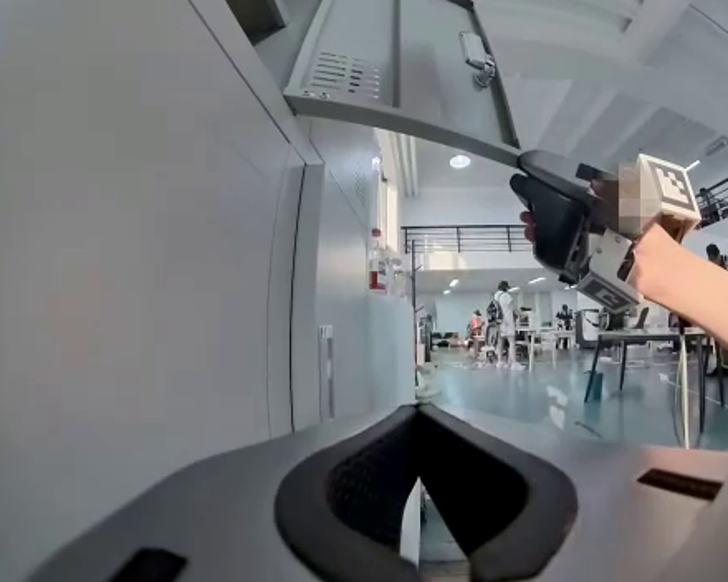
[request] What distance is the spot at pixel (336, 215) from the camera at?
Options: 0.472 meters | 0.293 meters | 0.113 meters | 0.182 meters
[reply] 0.293 meters
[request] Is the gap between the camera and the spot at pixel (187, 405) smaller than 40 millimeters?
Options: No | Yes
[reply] No
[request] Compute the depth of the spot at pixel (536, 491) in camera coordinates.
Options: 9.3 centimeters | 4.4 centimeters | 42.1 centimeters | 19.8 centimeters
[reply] 4.4 centimeters
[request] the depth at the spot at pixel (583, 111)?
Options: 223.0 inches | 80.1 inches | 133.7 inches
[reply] 133.7 inches
